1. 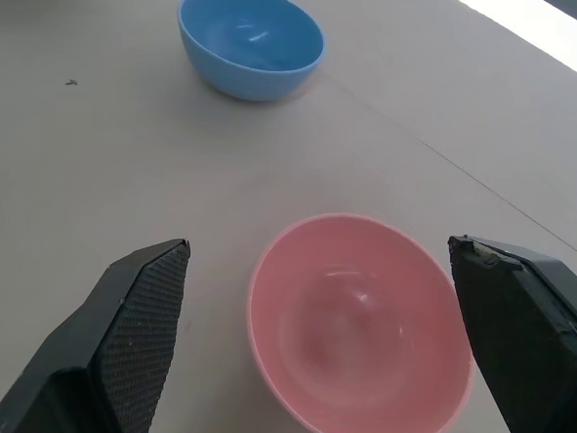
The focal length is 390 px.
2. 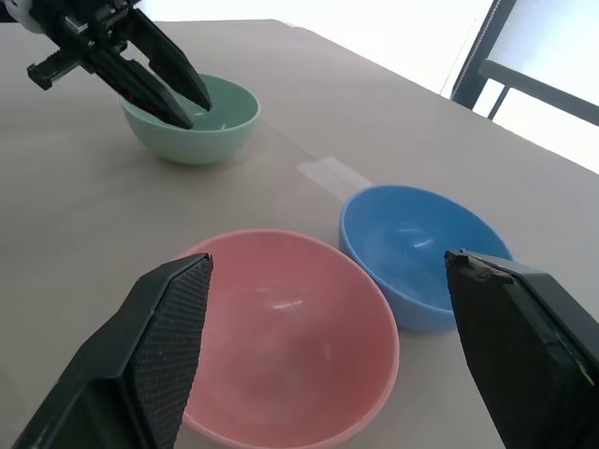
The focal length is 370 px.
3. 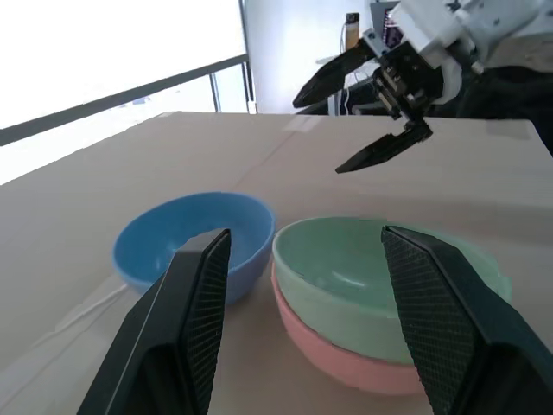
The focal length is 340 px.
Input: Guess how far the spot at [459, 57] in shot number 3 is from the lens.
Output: 8.5 inches
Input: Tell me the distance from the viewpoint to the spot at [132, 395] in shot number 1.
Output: 2.6 inches
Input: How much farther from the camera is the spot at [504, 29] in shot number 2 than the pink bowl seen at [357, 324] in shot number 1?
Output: 22.5 inches
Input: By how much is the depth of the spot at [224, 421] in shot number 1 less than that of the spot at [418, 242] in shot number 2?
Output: 4.3 inches
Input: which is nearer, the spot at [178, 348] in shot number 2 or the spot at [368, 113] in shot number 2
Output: the spot at [178, 348] in shot number 2
